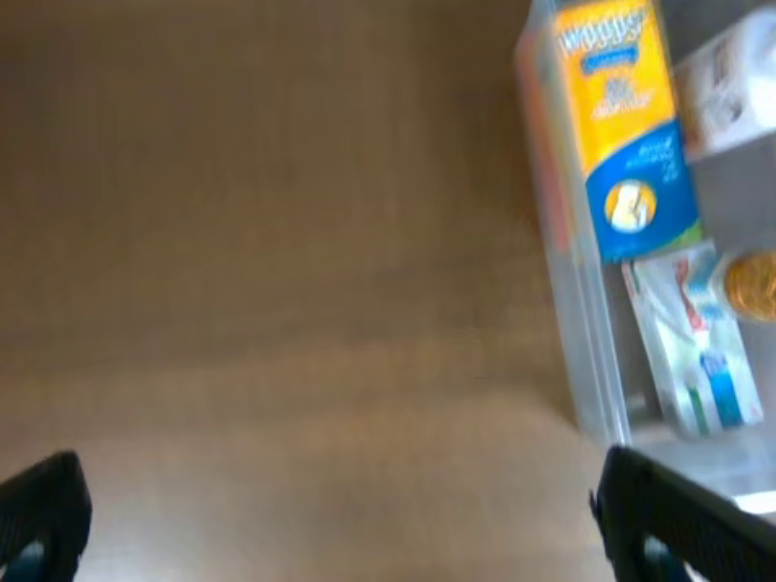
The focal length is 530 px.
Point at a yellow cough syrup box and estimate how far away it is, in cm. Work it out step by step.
Location: (612, 56)
Edges: (573, 137), (675, 116)
Size in the image = √((675 - 573)² + (137 - 116)²) = 104 px
Physical size ≈ 5.5 cm
Distance from the camera = focal length · physical size / size in the image = 530 · 5.5 / 104 = 28.0 cm
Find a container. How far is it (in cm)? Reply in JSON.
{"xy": [775, 197], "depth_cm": 36.4}
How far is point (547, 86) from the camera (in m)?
0.32
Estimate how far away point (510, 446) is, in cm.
38.1
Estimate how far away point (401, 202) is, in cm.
38.7
